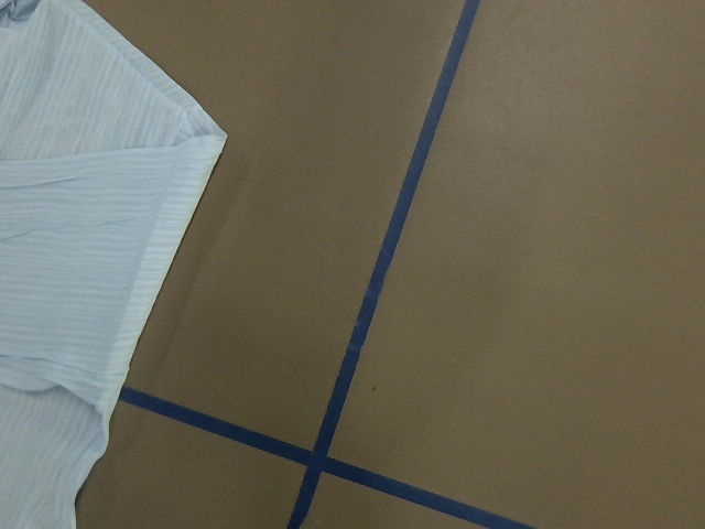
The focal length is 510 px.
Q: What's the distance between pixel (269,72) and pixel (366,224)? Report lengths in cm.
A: Approximately 13.3 cm.
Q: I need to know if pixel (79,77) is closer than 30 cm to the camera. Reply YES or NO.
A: NO
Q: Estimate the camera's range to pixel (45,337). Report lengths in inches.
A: Looks like 13.5 in.
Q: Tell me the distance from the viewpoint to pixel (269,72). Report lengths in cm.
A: Maybe 37.1 cm.
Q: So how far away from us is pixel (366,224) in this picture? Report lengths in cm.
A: 35.7 cm from the camera.
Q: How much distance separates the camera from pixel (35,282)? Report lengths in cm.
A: Pixel (35,282) sits about 35.2 cm away.
